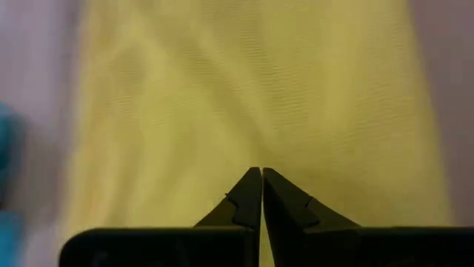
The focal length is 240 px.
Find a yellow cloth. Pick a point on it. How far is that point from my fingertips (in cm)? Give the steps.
Where the fingertips would meet: pixel (261, 177), depth ~ 11.0 cm
Yellow cloth: pixel (232, 84), depth ~ 13.5 cm
Forward = object depth - fingertip depth = 13.5 - 11.0 = 2.5 cm
Right of the fingertips ~ -1.4 cm
Down from the fingertips ~ -4.7 cm
Total distance = sqrt(forward**2 + right**2 + down**2) = sqrt(2.5**2 + (-1.4)**2 + (-4.7)**2) = 5.5 cm
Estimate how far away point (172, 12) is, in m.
0.157
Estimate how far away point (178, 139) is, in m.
0.138
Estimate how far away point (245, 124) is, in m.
0.128
